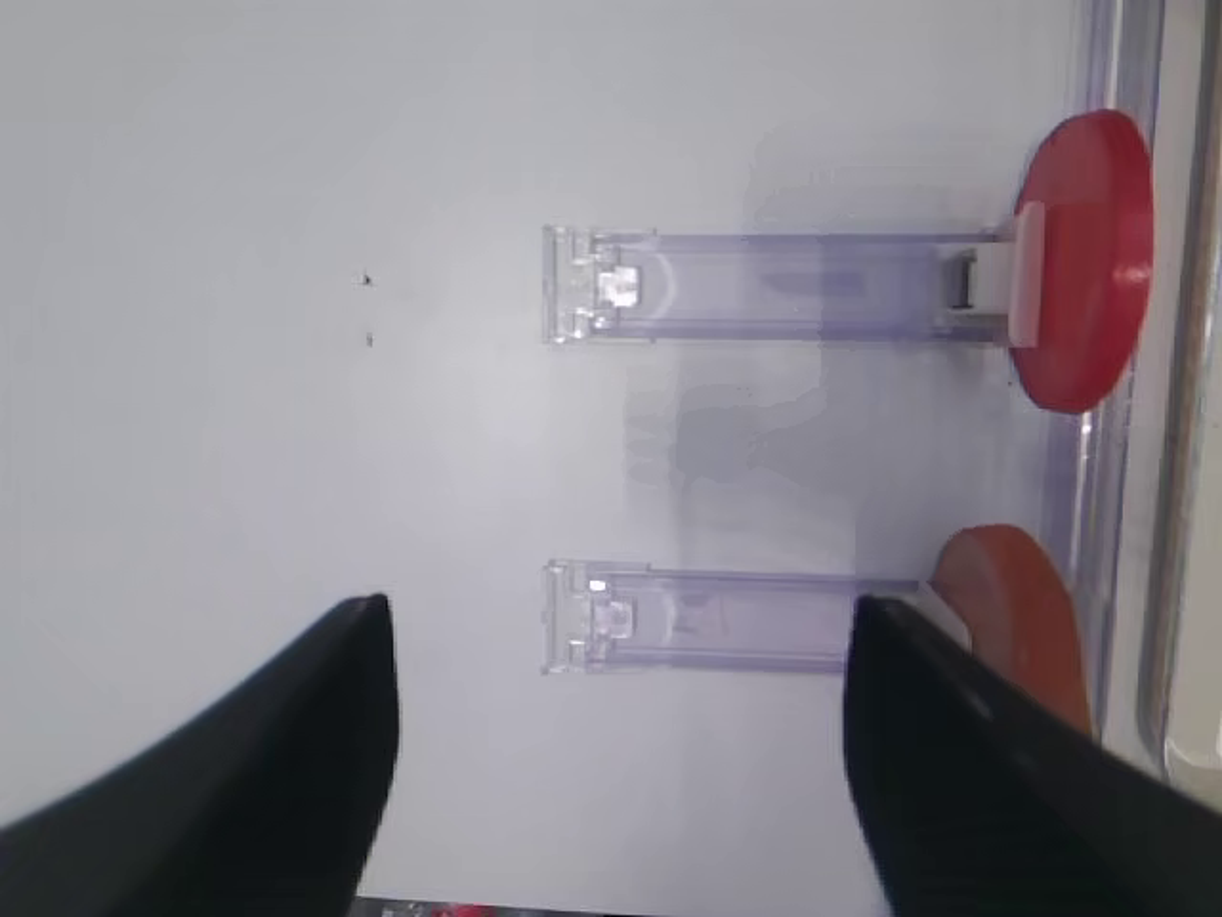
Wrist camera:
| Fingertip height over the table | 7.8 inches |
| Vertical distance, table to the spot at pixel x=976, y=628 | 2.3 inches |
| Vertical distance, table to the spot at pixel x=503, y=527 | 0.0 inches |
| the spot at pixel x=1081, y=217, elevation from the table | 2.5 inches |
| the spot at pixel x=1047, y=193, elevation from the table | 1.6 inches |
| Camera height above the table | 12.4 inches |
